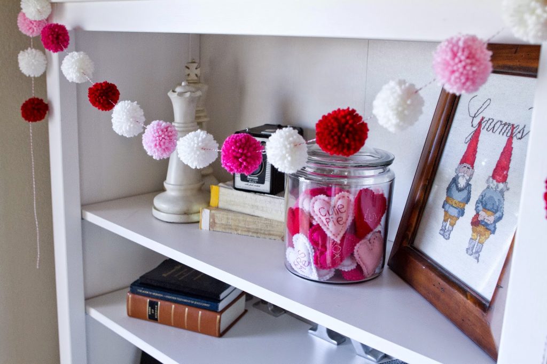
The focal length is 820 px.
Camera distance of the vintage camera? about 1.40m
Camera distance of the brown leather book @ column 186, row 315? about 1.47m
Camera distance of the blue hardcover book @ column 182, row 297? about 1.47m
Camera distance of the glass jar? about 1.20m
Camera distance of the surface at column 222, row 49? about 1.63m
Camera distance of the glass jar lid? about 1.21m
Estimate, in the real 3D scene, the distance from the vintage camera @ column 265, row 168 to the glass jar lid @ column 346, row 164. about 0.23m
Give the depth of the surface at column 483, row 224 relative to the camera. about 1.13m
